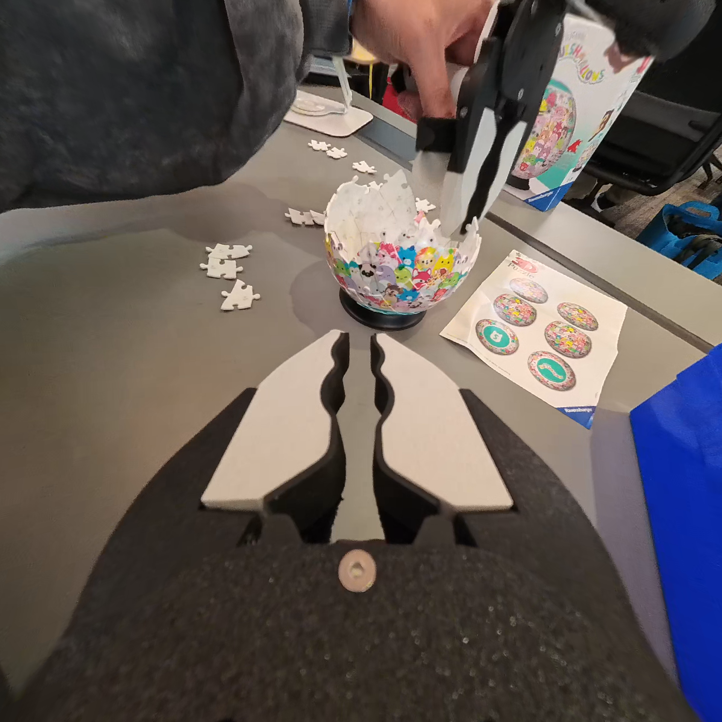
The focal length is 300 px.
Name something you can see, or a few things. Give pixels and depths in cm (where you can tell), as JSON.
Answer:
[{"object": "black ring stand", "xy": [381, 318]}, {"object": "blue bag", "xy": [683, 508], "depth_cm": 19.1}, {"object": "puzzle box", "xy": [566, 117], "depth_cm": 41.0}, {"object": "picture instruction sheet", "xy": [535, 336], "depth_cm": 31.2}, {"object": "half-built puzzle ball", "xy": [398, 269], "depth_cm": 21.3}]

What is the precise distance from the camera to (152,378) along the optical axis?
8.97 inches

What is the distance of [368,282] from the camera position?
0.750 ft

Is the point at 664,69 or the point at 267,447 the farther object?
the point at 664,69

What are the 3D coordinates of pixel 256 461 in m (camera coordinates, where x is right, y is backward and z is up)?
(-0.024, -0.071, -0.024)

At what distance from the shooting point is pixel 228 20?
0.197m

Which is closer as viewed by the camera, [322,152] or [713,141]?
[322,152]

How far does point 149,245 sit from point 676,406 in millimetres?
484

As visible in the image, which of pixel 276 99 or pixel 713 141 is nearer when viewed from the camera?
pixel 276 99

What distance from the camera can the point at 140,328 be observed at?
0.828 ft

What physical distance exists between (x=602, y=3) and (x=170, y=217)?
0.393 m

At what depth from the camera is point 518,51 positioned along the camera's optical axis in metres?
0.195

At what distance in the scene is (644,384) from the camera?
29.2 centimetres

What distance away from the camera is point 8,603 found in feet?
0.487

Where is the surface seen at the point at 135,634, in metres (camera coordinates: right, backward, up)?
(-0.031, -0.042, -0.038)

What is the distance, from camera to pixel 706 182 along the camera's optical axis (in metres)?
2.681

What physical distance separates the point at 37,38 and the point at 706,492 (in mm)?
458

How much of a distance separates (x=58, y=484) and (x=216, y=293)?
0.589 feet
